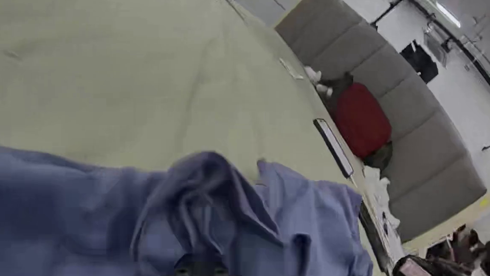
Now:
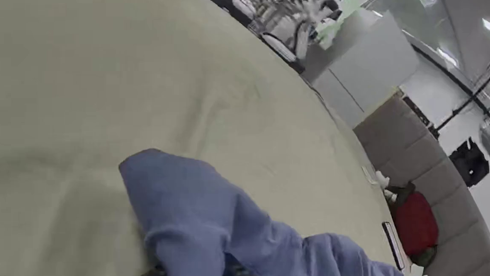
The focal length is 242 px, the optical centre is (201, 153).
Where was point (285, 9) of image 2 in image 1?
out of view
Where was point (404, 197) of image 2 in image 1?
[341, 91]
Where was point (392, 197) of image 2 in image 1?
[328, 92]
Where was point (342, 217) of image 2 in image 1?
[210, 108]
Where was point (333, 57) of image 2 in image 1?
out of view
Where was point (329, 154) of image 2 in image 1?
[209, 36]
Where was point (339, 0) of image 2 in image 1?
out of view
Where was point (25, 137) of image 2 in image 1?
out of view
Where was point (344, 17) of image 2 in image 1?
out of view
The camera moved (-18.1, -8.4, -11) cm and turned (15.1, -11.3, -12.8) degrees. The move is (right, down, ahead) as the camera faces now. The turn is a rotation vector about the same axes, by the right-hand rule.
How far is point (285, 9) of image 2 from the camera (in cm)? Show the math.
Same point in image 1: out of view, so can't triangulate
Estimated depth ~ 311.2 cm
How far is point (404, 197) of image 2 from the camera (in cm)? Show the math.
Same point in image 1: (341, 91)
Lens distortion: too large to triangulate
Estimated depth ~ 70.6 cm
